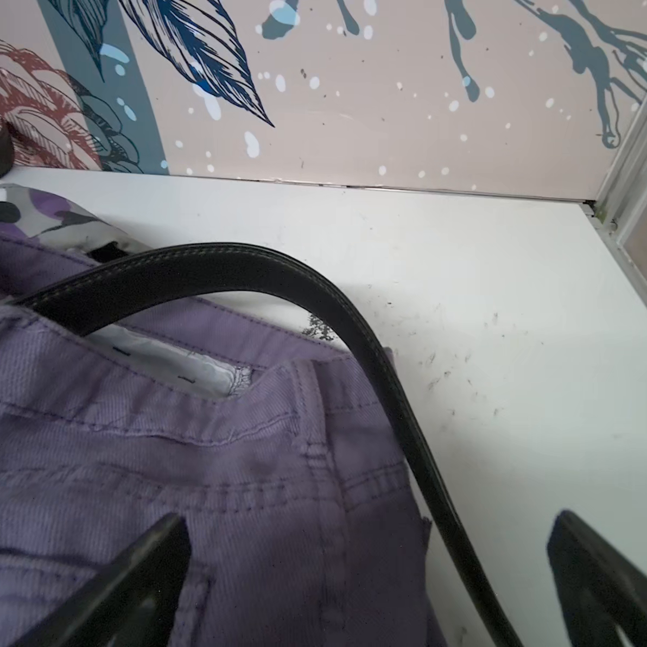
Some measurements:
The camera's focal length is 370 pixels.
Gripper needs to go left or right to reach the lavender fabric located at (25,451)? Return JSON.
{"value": "left"}

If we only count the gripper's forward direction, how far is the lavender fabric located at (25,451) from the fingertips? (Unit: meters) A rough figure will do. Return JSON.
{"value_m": 0.04}

